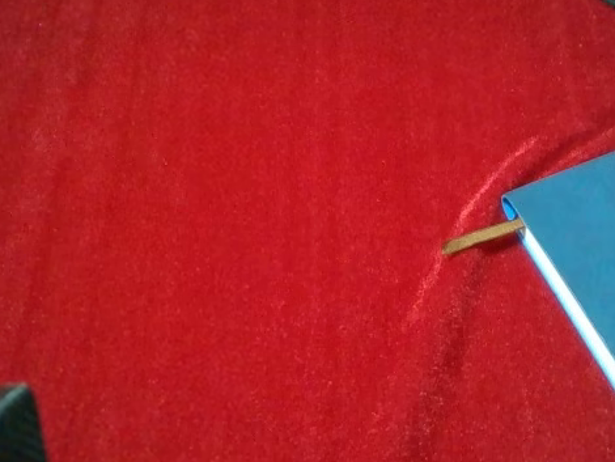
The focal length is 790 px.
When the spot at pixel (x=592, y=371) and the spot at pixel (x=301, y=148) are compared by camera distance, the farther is the spot at pixel (x=301, y=148).
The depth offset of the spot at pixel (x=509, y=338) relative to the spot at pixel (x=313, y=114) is -8.5 centimetres.
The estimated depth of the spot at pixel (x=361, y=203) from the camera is 40.4 centimetres.
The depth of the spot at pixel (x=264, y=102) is 44.8 centimetres.
